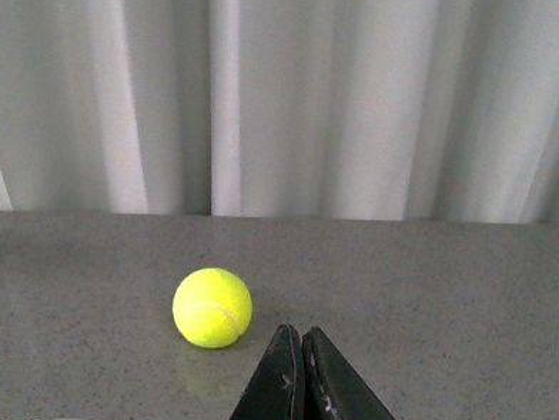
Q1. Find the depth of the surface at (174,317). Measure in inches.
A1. 18.6 in

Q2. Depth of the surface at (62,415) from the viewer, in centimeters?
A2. 41.3 cm

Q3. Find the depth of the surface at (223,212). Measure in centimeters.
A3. 70.7 cm

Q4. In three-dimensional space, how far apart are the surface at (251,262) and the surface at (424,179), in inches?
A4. 10.1 in

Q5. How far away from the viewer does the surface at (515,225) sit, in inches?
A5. 28.3 in

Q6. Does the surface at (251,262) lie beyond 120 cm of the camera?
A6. No

